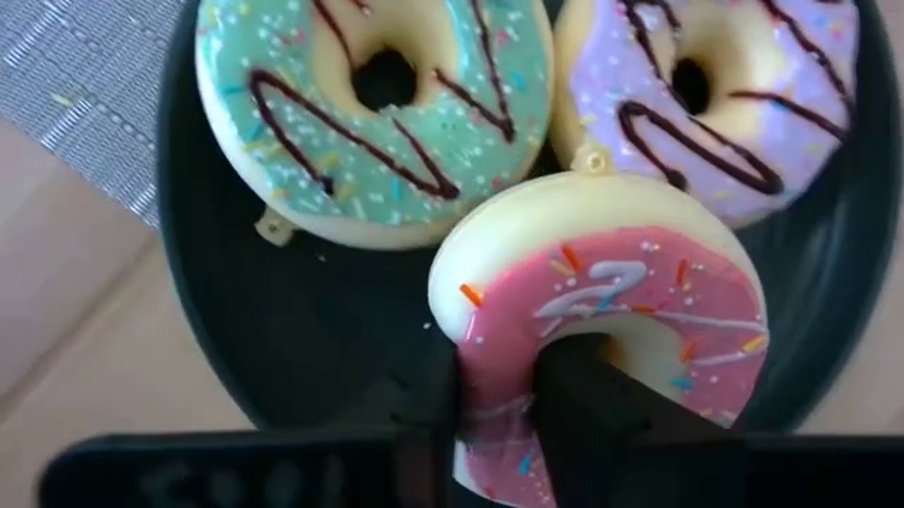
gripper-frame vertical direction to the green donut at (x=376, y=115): Up
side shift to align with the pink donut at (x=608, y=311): Right: 1.8 centimeters
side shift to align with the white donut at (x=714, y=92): Right: 6.1 centimeters
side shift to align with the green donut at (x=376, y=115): Left: 2.8 centimeters
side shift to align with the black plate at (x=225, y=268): Left: 6.6 centimeters
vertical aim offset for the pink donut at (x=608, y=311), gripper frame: Up: 1.7 centimeters
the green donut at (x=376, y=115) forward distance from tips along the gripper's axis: 1.3 centimeters
